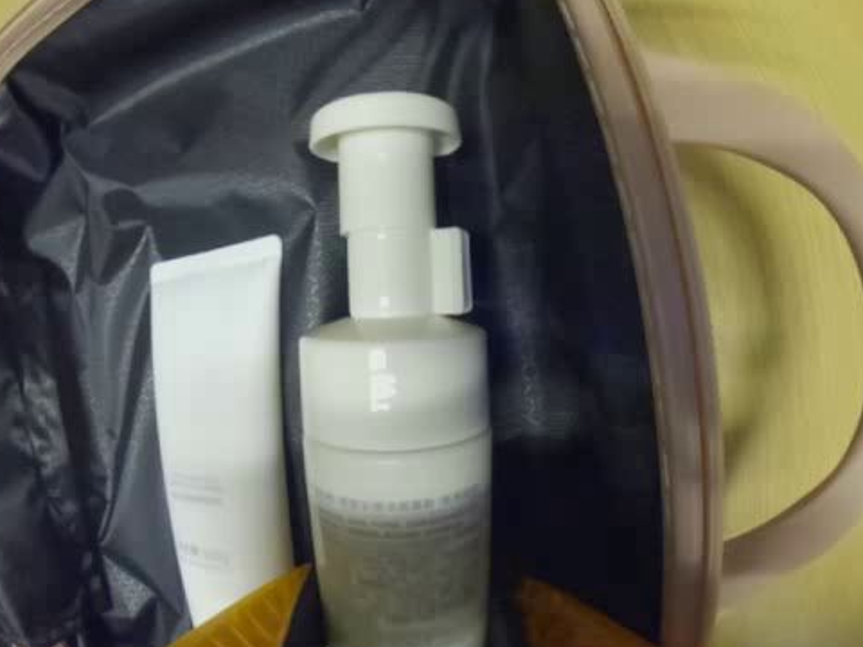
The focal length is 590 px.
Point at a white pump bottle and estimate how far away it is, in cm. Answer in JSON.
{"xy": [394, 362], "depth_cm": 10.0}
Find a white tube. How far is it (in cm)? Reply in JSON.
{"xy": [218, 286], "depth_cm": 19.7}
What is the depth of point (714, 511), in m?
0.096
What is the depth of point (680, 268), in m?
0.093
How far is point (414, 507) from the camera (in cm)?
10.4
